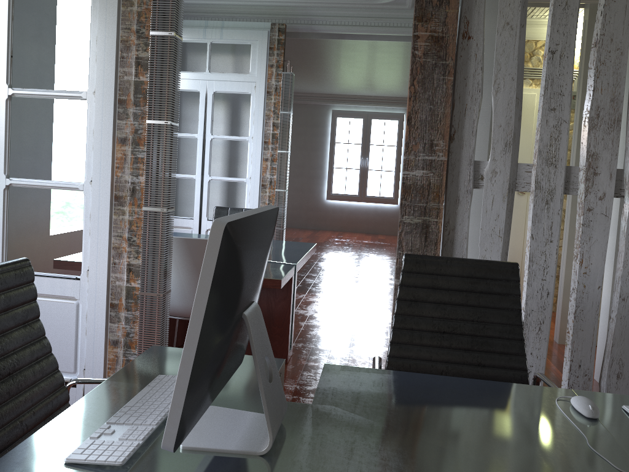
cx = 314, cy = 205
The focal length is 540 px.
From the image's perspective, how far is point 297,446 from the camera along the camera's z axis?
3.73ft

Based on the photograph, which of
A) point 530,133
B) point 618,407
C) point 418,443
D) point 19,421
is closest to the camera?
point 418,443

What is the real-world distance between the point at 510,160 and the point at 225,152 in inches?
166

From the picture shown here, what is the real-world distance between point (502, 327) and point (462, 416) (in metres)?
0.69

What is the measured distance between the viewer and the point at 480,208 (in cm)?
255

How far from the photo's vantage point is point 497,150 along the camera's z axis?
2.27 m

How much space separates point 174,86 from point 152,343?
3.94 ft

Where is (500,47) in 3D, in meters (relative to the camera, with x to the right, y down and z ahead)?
(0.77, -0.65, 2.24)

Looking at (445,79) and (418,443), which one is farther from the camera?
(445,79)

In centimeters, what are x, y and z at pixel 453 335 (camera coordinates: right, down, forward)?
(50, 47, 195)

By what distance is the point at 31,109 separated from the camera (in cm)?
261

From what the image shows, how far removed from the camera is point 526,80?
219 inches

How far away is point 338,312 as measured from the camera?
16.7 feet

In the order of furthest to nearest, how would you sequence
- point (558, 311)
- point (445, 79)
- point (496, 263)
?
point (558, 311) > point (445, 79) > point (496, 263)

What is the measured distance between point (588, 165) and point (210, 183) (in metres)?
4.48

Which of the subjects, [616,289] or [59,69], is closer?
[616,289]

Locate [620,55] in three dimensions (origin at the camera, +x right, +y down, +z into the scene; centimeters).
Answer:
(123, -60, 219)

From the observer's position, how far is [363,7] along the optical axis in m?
5.47

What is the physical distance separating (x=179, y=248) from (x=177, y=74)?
919 mm

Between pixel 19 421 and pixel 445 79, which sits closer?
pixel 19 421

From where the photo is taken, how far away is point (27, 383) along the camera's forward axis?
140 centimetres

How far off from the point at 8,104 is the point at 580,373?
2867mm

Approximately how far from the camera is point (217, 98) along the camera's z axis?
6015 mm
